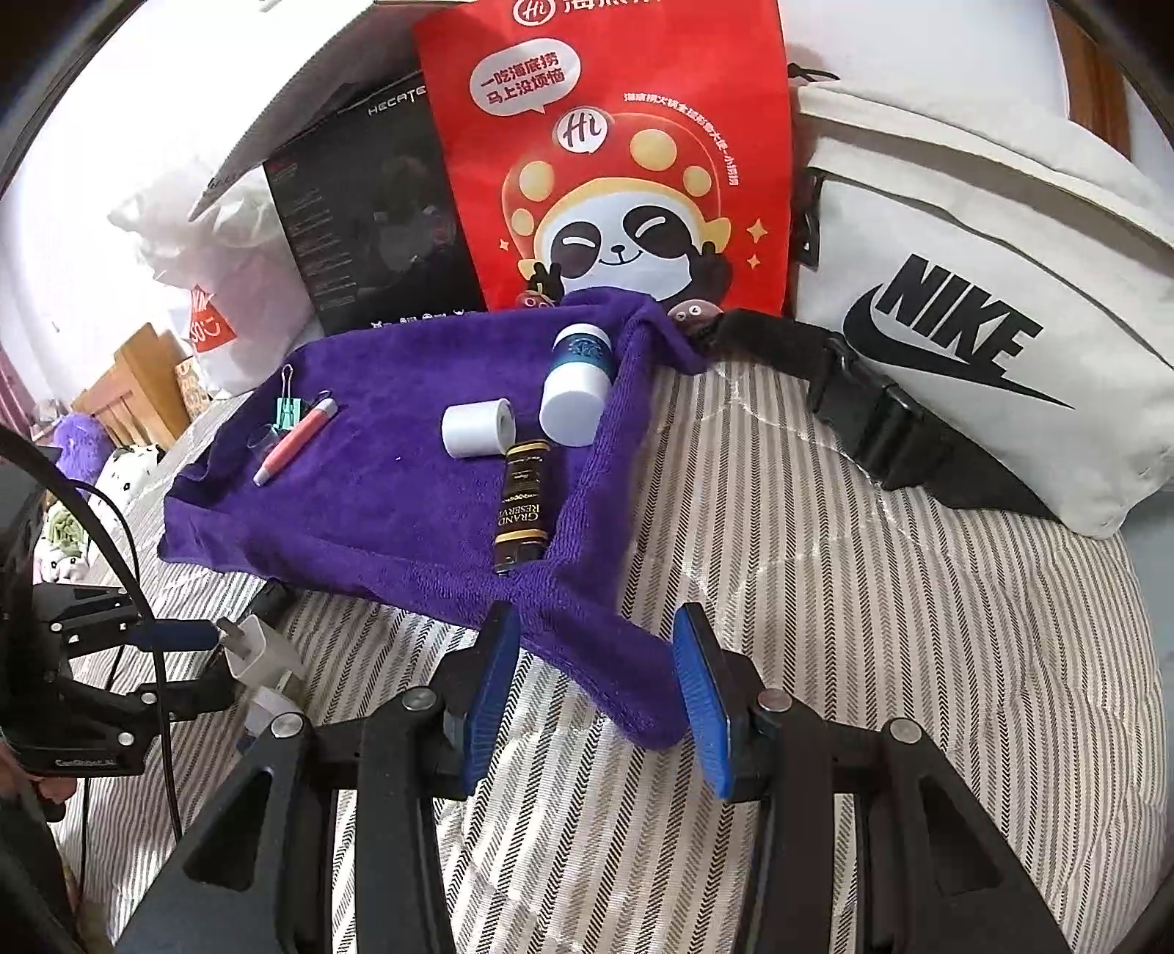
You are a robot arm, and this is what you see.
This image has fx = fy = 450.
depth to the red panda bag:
209 millimeters
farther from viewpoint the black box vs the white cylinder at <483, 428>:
the black box
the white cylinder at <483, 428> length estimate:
38 millimeters
